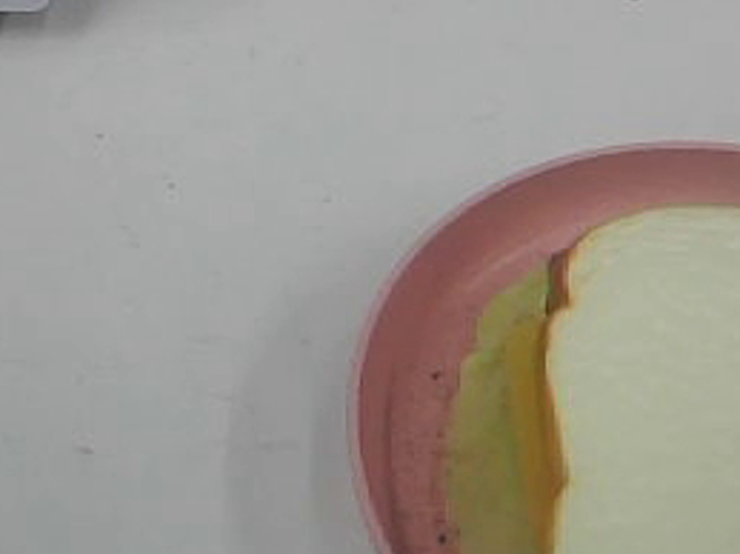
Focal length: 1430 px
distance from the sandwich at (732, 441) to the spot at (641, 421) is roughly 23 millimetres
In this photo, of the spot at (641, 421) and the spot at (267, 124), the one closer to the camera is the spot at (641, 421).
The distance between the lens and the sandwich at (732, 441) is 357 millimetres.
